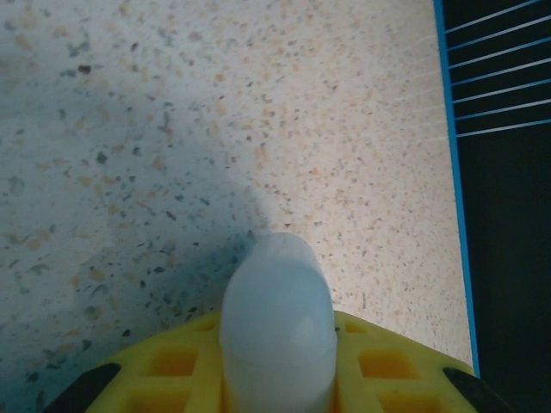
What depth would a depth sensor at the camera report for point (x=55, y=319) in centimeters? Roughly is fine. 7 centimetres
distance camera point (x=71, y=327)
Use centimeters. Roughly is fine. 7 centimetres
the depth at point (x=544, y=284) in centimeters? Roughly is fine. 34 centimetres
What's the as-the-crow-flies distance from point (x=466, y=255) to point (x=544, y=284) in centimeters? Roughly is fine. 8 centimetres
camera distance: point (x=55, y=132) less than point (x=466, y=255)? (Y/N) Y
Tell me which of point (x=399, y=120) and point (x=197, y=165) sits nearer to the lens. Point (x=197, y=165)
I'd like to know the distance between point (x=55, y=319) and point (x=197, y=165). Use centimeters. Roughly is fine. 5 centimetres
